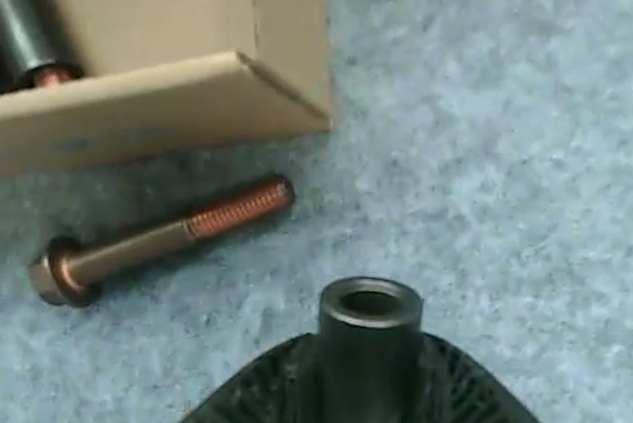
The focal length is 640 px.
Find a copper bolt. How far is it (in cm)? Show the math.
Location: (69, 272)
Opposite edges: (33, 283), (271, 215)
Span in pixels = sqrt((271 - 33)^2 + (283 - 215)^2) = 248 px
Real span ≈ 6.6 cm
Distance from the camera = focal length * real span / span in pixels = 640 * 6.6 / 248 = 17.0 cm
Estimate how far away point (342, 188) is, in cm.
17.2
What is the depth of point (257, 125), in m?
0.162
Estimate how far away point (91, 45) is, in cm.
19.0
